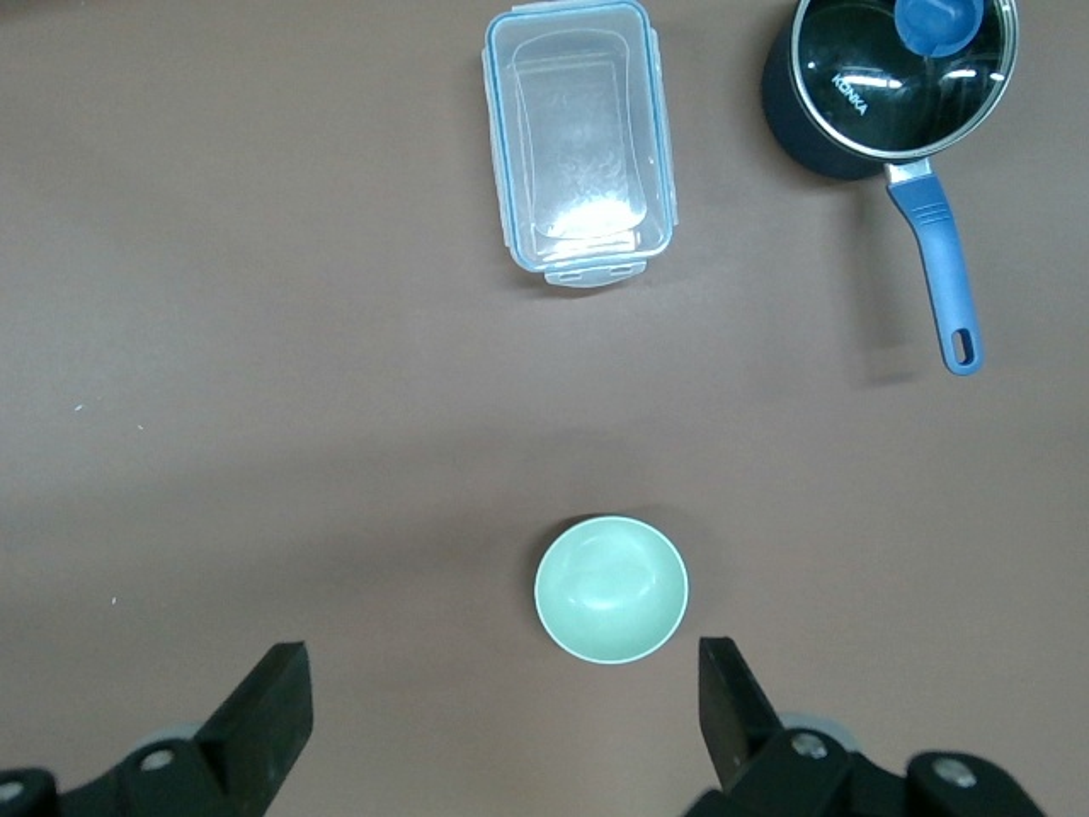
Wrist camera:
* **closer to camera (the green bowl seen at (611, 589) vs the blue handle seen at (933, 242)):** blue handle
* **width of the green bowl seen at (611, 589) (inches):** 5.4
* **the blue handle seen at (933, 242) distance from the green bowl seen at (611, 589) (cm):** 39.8
